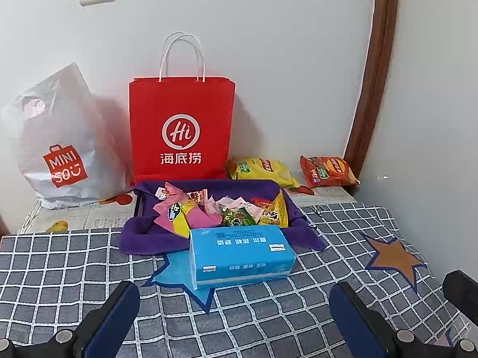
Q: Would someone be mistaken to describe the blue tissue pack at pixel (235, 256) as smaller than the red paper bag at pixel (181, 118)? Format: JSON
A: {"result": "no"}
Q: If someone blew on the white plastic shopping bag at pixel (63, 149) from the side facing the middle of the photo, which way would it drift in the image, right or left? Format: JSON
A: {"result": "left"}
